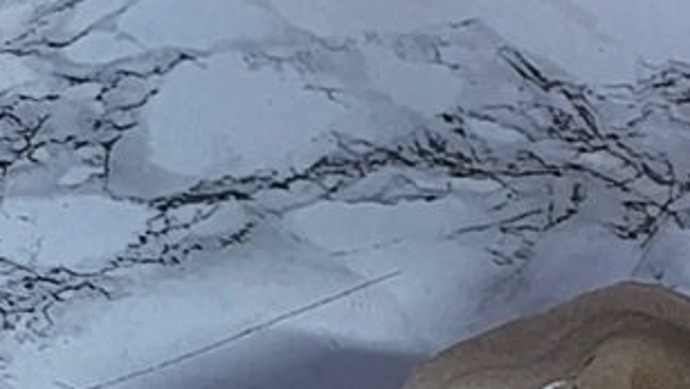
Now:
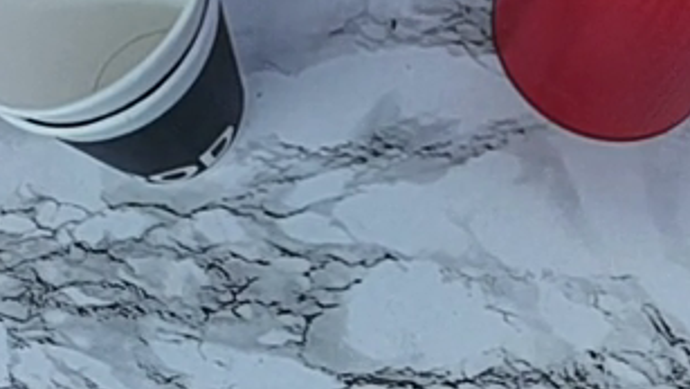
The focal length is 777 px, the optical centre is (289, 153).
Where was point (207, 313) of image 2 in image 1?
[4, 167]
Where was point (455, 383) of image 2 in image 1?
[284, 183]
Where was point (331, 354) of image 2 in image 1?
[138, 179]
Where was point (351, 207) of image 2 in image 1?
[136, 16]
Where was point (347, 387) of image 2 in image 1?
[161, 214]
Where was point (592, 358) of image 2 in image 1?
[447, 123]
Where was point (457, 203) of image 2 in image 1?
out of view
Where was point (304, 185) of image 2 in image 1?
[85, 6]
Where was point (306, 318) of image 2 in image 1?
[105, 145]
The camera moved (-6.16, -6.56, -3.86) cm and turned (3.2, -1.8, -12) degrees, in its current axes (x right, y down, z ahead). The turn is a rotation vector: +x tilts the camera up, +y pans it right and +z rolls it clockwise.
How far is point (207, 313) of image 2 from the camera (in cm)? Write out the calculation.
In image 1: (4, 167)
Lens distortion: too large to triangulate
Estimated depth ≈ 30.8 cm
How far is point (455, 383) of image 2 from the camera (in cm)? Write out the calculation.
In image 1: (284, 183)
Lens distortion: too large to triangulate
Estimated depth ≈ 28.8 cm
